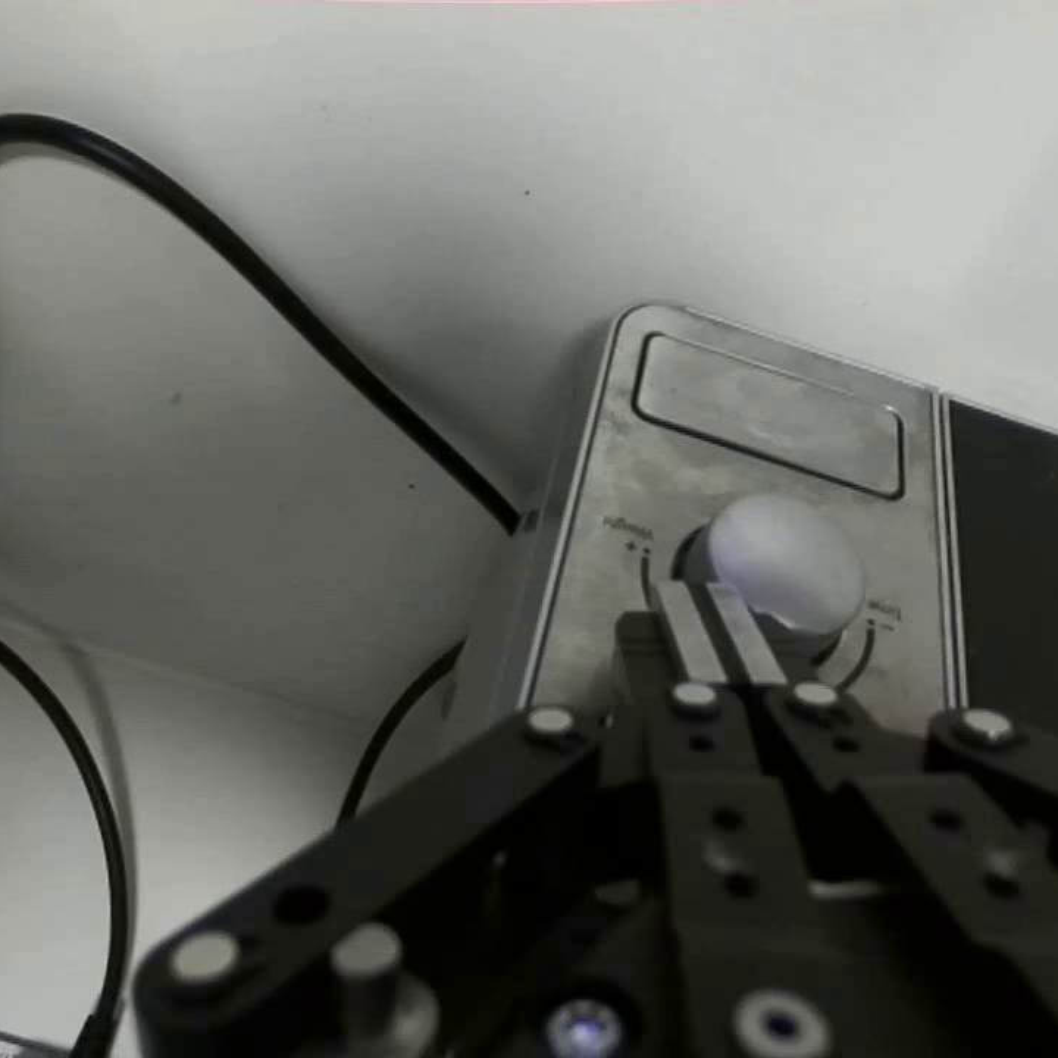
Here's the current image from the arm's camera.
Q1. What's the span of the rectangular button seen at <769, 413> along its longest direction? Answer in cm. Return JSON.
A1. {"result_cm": 6.0}

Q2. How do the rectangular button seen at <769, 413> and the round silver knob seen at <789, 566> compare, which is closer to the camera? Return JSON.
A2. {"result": "round silver knob"}

